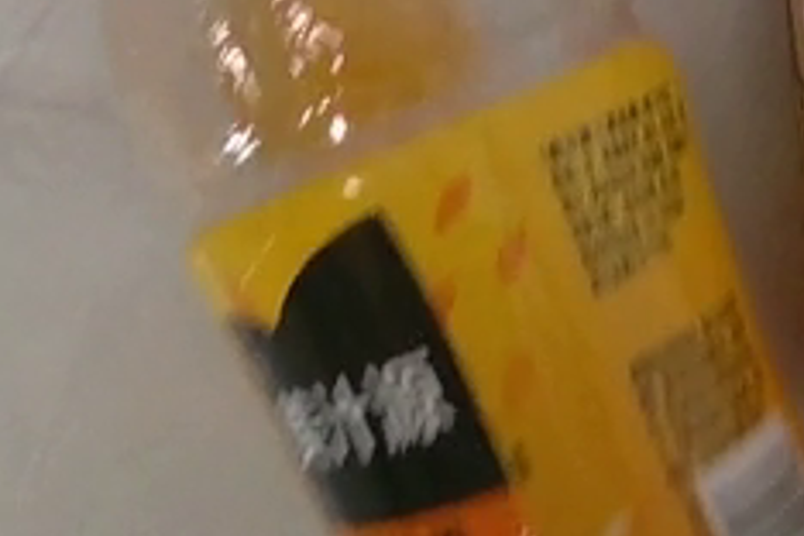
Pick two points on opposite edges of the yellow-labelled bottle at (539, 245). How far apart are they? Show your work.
Physical span: about 5.4 cm
Opposite edges: (257, 369), (703, 173)
Span in pixels = sqrt((703 - 257)^2 + (369 - 173)^2) = 487 px
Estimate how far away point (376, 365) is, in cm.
13.8
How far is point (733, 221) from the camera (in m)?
0.202
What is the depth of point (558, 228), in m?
0.136
